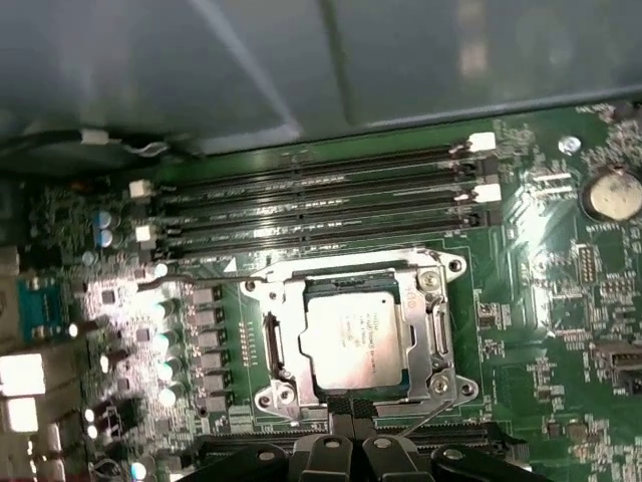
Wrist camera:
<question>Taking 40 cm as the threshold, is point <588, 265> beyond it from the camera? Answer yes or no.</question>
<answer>no</answer>
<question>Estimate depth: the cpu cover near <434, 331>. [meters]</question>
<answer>Looks like 0.173 m.</answer>
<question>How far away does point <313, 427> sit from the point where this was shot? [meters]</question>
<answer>0.187 m from the camera.</answer>
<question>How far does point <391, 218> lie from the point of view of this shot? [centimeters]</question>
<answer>Point <391, 218> sits about 17.7 cm away.</answer>
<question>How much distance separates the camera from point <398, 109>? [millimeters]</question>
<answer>The depth is 156 mm.</answer>
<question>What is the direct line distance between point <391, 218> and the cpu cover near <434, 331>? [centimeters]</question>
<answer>About 5.3 cm.</answer>
